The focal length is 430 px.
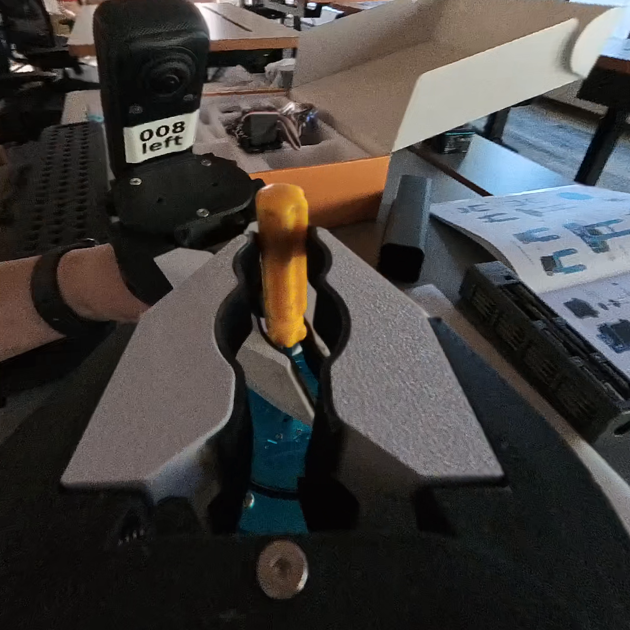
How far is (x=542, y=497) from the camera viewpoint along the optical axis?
0.219 ft

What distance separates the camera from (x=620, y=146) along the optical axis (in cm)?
289.7

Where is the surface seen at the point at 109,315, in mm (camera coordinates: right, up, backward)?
(-137, 1, -272)

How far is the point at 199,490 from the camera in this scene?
0.073 meters

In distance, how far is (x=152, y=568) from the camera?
2.07 inches

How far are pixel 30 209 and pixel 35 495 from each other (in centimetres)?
52.9

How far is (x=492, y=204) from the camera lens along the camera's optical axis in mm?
583

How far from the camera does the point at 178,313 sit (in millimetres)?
96

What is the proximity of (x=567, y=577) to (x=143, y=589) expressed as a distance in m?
0.051

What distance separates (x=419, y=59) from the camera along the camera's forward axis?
70.0cm

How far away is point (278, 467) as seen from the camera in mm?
203

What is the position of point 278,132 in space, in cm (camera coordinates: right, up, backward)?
(-4.9, 23.5, -51.7)

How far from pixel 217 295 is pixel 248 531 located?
0.129 metres

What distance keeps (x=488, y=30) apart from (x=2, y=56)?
2030 millimetres

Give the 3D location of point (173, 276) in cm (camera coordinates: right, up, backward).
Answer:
(-6.4, 1.8, -18.3)

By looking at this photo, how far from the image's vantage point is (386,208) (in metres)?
0.565

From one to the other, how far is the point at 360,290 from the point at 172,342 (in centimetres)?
4.6
